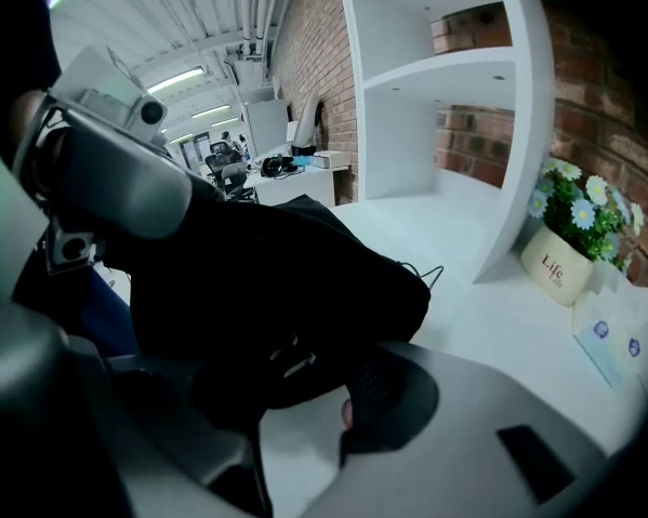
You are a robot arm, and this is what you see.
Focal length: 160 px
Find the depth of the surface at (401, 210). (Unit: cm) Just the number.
31.8

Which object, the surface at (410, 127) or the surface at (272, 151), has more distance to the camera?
surface at (272, 151)

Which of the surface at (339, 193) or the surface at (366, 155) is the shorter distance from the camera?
surface at (366, 155)

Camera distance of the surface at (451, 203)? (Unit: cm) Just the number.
32.3

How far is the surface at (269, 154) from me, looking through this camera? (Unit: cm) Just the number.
107.1

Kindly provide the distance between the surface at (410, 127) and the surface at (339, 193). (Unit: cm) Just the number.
94.3

